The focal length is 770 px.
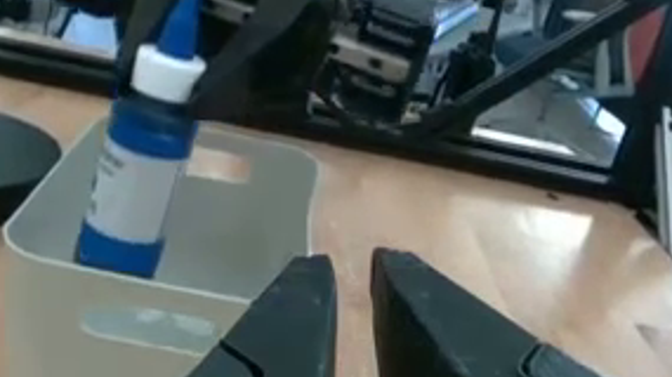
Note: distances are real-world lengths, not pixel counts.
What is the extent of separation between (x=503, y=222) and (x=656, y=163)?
0.649ft

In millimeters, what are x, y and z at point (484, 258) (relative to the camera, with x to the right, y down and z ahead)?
(111, 52, 595)

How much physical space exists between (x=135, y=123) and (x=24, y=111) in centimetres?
41.3

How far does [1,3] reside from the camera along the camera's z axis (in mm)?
3115

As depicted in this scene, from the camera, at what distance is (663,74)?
0.756 m

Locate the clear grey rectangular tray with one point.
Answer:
(133,323)

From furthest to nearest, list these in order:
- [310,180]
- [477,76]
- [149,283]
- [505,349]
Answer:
[477,76] → [310,180] → [149,283] → [505,349]

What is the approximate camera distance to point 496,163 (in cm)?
77.5

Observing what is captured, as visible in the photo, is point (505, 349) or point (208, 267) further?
point (208, 267)

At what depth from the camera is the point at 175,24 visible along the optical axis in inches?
10.94

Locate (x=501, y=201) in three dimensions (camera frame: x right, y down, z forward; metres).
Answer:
(0.150, 0.011, 0.720)

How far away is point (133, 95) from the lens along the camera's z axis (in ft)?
0.917

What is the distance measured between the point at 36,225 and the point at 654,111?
62.0 cm

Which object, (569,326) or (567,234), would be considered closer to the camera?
(569,326)

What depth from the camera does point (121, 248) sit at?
29.5 centimetres

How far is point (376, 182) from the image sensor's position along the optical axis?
0.690 meters

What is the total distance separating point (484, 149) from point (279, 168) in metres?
0.381

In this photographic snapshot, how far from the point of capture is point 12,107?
2.128 ft
